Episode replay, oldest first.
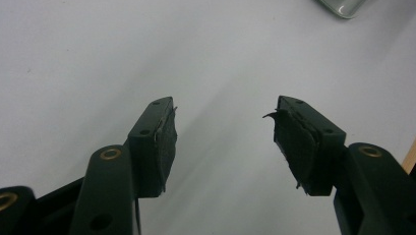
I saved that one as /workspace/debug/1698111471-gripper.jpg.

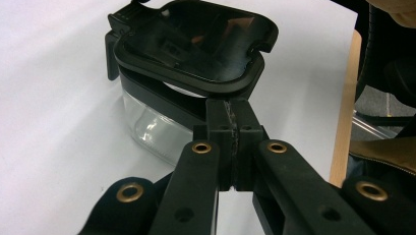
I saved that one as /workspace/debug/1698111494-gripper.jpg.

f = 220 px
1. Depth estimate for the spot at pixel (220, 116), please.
approx. 8.9 cm
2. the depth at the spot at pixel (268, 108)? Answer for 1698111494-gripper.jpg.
approx. 23.6 cm
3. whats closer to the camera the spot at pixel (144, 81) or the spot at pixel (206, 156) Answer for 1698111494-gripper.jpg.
the spot at pixel (206, 156)
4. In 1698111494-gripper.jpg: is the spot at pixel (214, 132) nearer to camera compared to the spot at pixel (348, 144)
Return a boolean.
true
